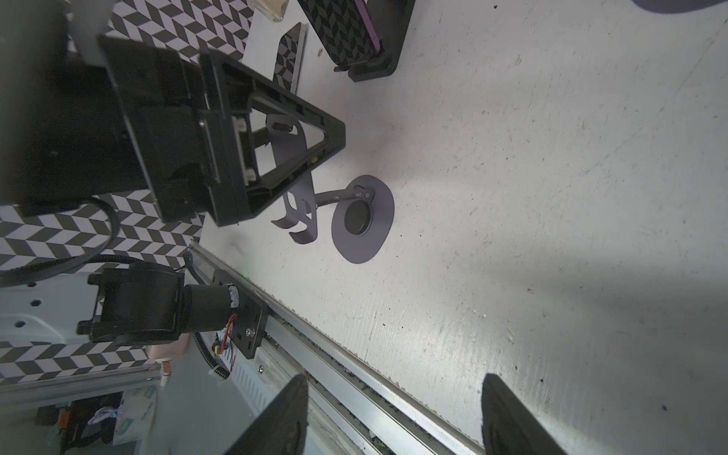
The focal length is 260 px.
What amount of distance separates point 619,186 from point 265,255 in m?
0.385

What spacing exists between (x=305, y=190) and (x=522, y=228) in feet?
0.476

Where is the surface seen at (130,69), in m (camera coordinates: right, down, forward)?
(-0.093, -0.058, 0.093)

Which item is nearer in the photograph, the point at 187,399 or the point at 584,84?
the point at 584,84

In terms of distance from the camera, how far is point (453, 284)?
188mm

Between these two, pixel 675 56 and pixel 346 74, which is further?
pixel 346 74

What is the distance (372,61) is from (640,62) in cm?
20.6

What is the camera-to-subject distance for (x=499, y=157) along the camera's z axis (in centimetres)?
17.9

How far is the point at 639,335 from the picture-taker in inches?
4.96

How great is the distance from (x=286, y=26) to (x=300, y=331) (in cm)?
45.2

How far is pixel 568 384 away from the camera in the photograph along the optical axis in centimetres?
14.1

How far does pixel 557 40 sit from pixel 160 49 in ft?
0.708

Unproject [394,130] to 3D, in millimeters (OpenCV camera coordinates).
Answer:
(10, -96, 241)

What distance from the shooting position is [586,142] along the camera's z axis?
14.9 centimetres

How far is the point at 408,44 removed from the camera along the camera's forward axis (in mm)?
245

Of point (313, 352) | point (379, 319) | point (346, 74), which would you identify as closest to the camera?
point (379, 319)

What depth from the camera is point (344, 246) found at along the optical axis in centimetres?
26.7

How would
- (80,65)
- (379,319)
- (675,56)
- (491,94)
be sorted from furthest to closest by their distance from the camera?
(379,319) → (491,94) → (675,56) → (80,65)

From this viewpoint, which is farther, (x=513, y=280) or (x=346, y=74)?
(x=346, y=74)

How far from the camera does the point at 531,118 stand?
6.65 inches

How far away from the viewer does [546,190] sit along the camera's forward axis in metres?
0.158

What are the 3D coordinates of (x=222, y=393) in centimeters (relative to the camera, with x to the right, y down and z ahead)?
(-25.1, 22.4, 39.3)

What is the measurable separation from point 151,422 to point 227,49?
31.00 inches
